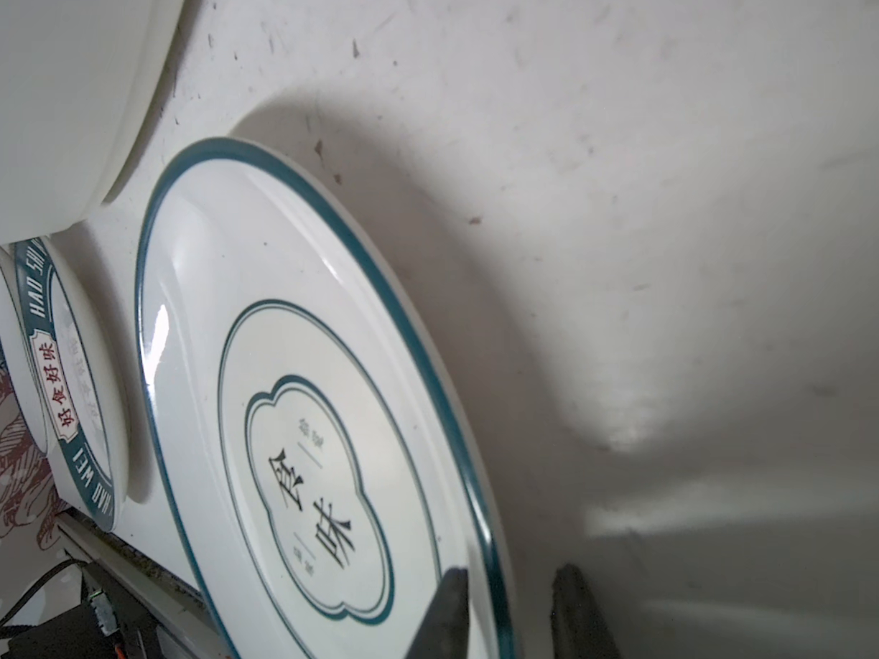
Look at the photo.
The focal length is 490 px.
[request] What's the range from the camera to the thin-rimmed plate located at (x=315, y=449)?
[reply] 137 mm.
[request] In this picture, the thin-rimmed plate located at (x=315, y=449) is left of the gripper or right?
[reply] Left.
